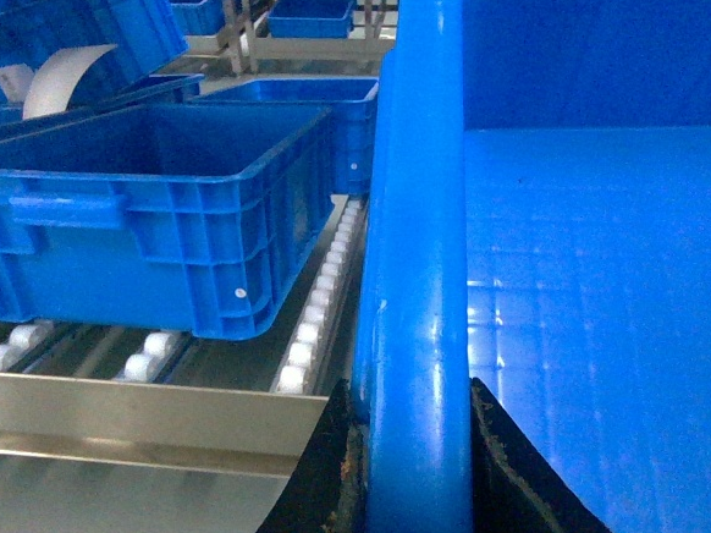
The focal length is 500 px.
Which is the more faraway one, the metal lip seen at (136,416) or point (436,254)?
the metal lip seen at (136,416)
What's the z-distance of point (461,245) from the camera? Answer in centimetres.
9.2 centimetres
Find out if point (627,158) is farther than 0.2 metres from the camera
yes
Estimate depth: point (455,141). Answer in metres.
0.103 metres
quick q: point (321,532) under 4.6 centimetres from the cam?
no
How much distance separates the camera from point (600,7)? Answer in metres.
0.247 metres
